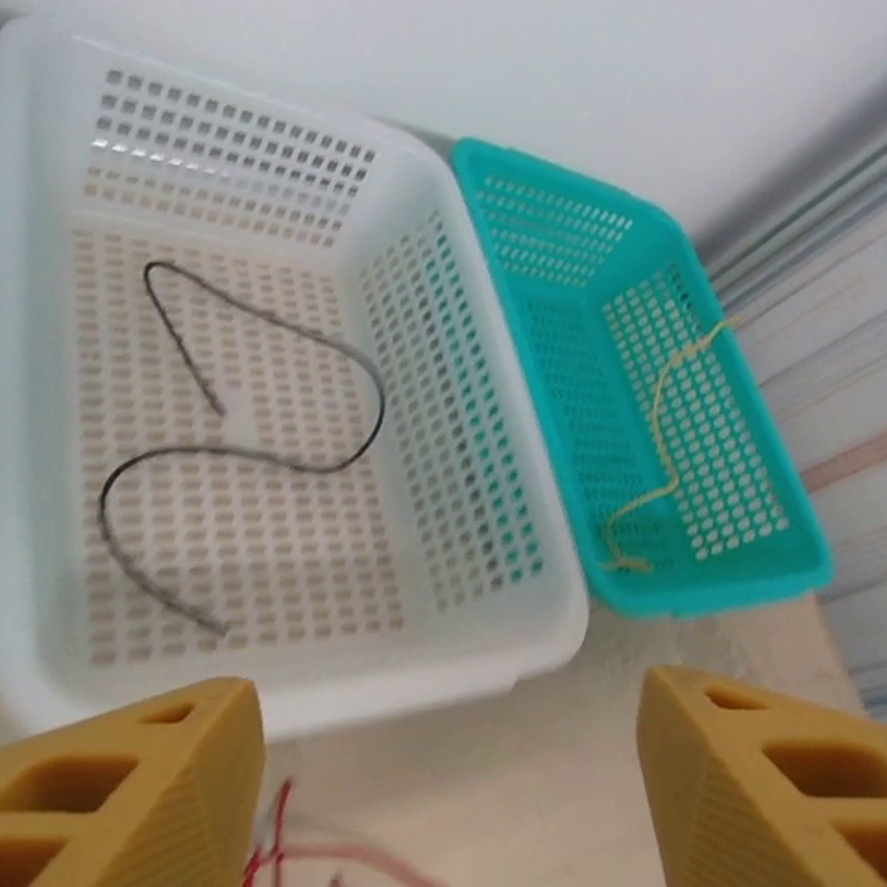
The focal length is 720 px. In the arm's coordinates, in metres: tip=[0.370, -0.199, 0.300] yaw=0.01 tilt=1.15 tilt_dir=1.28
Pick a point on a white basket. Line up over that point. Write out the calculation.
White basket: at (464, 612)
Where the gripper would land: (58, 854)
Offset right in the picture ~ 0.172 m
Offset up in the picture ~ 0.126 m
Picture right, in the arm's axes = (cos(yaw), sin(yaw)) = (cos(0.01), sin(0.01)) = (1.000, 0.010)
Picture up, in the arm's axes = (-sin(yaw), cos(yaw)) = (-0.010, 1.000)
Move = offset right * picture right + offset up * picture up = 0.172 * (1.000, 0.010) + 0.126 * (-0.010, 1.000) = (0.171, 0.128) m
Goal = tip + move = (0.370, -0.199) + (0.171, 0.128) = (0.541, -0.071) m
Length of the move = sqrt(0.171**2 + 0.128**2) = 0.214 m
Lined up before the move (within 0.02 m)? 0.214 >= 0.02, so no
